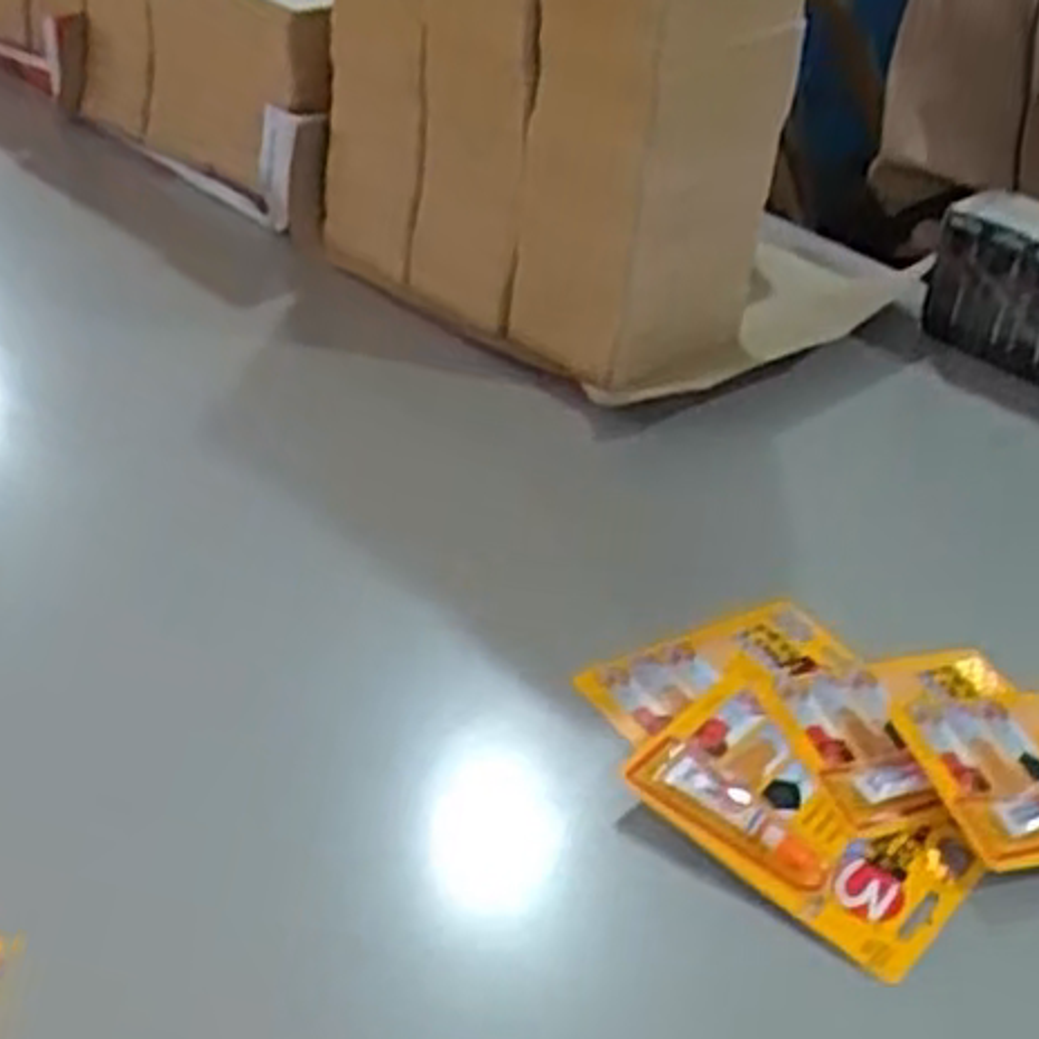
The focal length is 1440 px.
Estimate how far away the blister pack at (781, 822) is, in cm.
72.4
